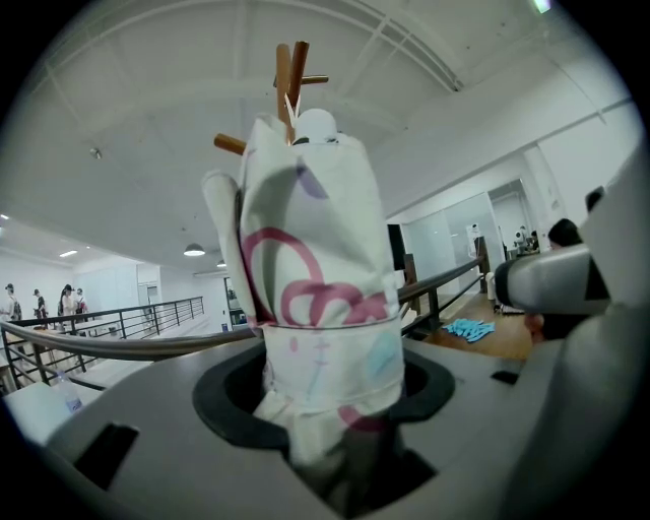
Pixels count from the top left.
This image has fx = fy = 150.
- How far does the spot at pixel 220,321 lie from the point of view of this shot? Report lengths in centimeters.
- 615.7 centimeters
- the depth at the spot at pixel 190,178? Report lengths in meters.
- 2.312 meters
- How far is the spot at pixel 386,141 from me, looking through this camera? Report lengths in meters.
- 2.703 meters
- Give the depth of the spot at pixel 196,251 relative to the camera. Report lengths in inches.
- 126.7 inches
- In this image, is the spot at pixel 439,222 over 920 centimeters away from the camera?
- no
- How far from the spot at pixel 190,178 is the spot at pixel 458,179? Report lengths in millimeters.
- 4923 millimeters
